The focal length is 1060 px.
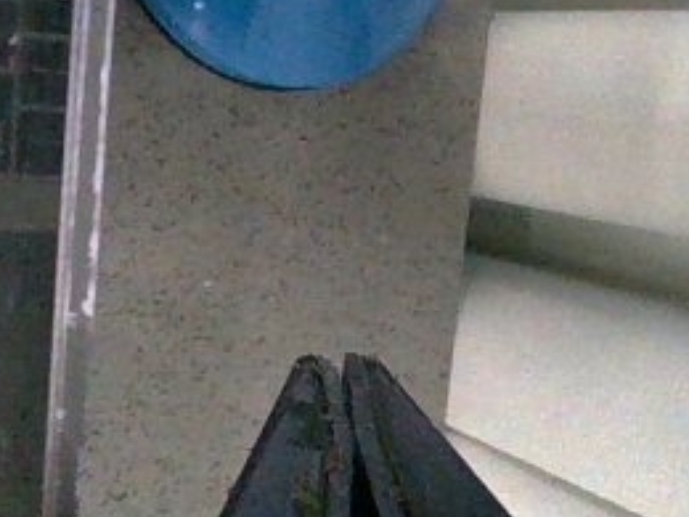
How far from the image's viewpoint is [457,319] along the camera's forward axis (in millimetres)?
424

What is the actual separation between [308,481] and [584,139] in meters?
0.31

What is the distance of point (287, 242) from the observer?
0.36 meters

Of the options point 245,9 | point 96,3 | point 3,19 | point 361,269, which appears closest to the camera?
point 96,3

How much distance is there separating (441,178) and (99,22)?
1.088 ft

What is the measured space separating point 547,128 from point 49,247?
12.72 inches

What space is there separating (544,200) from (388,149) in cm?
6.3

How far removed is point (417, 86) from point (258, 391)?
0.405 feet

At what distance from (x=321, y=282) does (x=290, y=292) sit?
0.01m

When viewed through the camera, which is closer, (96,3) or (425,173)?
(96,3)

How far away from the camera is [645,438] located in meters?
0.35

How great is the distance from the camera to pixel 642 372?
36.1 cm

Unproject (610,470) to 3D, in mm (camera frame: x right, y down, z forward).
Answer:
(85, 68, 362)

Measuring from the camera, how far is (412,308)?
404mm

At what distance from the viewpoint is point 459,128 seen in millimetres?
403

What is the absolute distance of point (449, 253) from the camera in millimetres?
412

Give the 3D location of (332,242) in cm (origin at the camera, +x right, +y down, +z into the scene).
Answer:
(-0.5, -0.6, 37.3)

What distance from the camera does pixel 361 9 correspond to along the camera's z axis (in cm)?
33.8

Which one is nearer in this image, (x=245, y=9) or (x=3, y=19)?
(x=3, y=19)

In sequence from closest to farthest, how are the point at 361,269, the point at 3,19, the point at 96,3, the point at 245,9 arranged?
the point at 96,3, the point at 3,19, the point at 245,9, the point at 361,269

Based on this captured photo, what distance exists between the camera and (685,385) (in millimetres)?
348

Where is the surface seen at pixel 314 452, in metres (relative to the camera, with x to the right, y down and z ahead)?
(-0.003, 0.015, 0.084)
